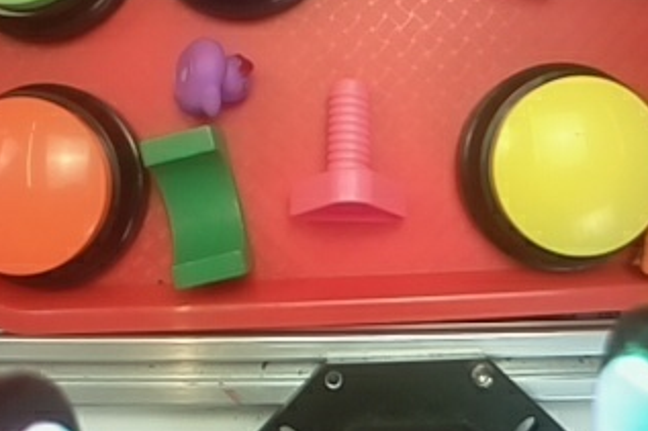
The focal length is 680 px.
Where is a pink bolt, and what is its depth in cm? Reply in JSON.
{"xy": [346, 158], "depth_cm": 27.6}
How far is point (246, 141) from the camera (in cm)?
29.5
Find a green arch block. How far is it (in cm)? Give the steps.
Location: (205, 205)
Opposite edges: (179, 133), (218, 282)
Span in pixels = √((218 - 179)² + (282 - 133)²) = 154 px
Physical span ≈ 6.2 cm
Distance from the camera = focal length · physical span / span in pixels = 680 · 6.2 / 154 = 27.4 cm
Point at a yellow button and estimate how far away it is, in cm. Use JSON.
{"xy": [571, 166], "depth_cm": 26.0}
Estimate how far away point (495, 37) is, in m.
0.298
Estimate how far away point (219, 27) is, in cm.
29.6
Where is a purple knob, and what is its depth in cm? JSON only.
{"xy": [207, 78], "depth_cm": 27.3}
